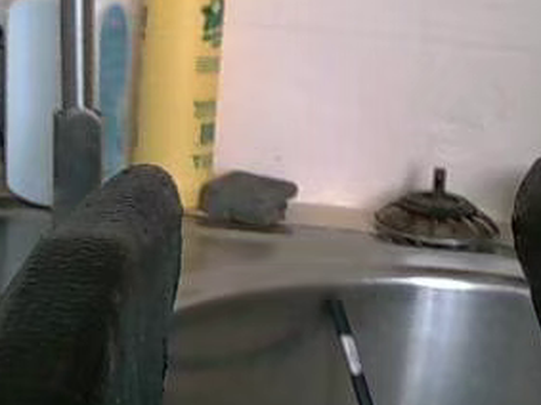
pixel (475,297) depth (from camera) (inches) = 16.4
which farther pixel (471,402) or pixel (438,165) = pixel (438,165)
pixel (367,25)/pixel (444,362) closer to camera = pixel (444,362)
pixel (234,234) observed depth (inches) = 18.0
camera depth of pixel (457,18) (inches) = 19.1
